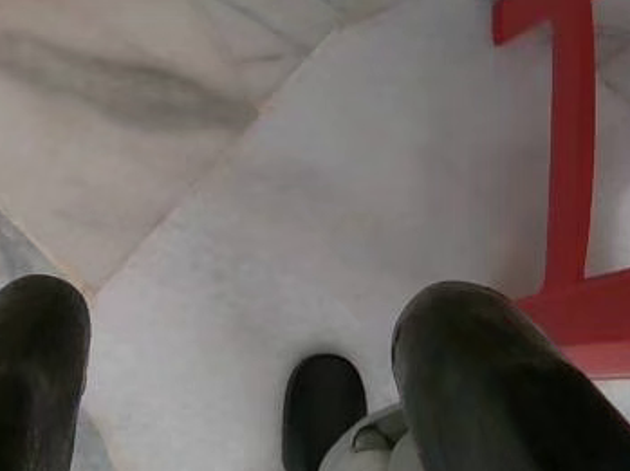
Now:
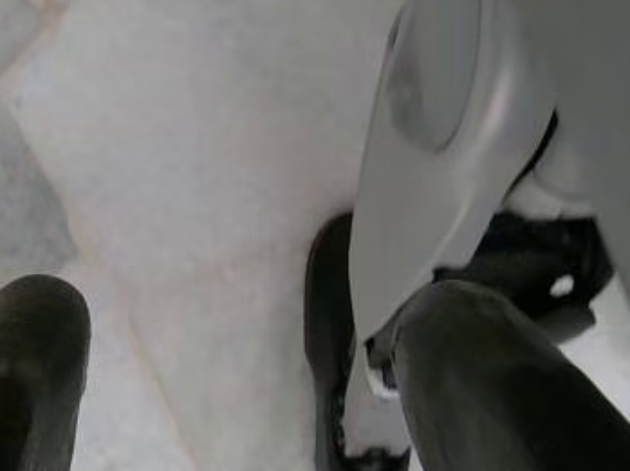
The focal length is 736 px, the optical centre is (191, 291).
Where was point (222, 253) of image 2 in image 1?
[229, 469]
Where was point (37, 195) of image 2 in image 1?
[82, 431]
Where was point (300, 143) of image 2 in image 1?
[283, 382]
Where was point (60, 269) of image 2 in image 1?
out of view
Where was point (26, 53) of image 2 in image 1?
hidden
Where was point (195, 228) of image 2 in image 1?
[207, 451]
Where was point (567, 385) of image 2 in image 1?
on the gripper
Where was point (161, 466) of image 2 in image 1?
out of view
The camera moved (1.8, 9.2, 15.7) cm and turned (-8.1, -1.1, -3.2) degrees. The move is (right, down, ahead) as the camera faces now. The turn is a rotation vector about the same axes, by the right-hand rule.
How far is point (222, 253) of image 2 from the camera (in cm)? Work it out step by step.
Same point in image 1: (229, 469)
Lens distortion: small
With the camera's turn undone = (229, 469) rotated by (8.1, 1.1, 3.2) degrees = (235, 364)
Parallax in y = 364 − 253 = 111 px
Pixels from centre = 364 − 291 = 73 px
Depth = (focal length × move down − pixels from centre × move ahead) / parallax = (736 × 9.2 − 73 × 15.7) / 111 = (6771.2 − 1146.1) / 111 = 5625.1 / 111 = 50.7 cm
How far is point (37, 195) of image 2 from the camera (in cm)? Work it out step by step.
Same point in image 1: (82, 431)
Lens distortion: small
With the camera's turn undone = (82, 431) rotated by (8.1, 1.1, 3.2) degrees = (93, 319)
Parallax in y = 319 − 195 = 124 px
Pixels from centre = 319 − 291 = 28 px
Depth = (focal length × move down − pixels from centre × move ahead) / parallax = (736 × 9.2 − 28 × 15.7) / 124 = (6771.2 − 439.6) / 124 = 6331.6 / 124 = 51.1 cm
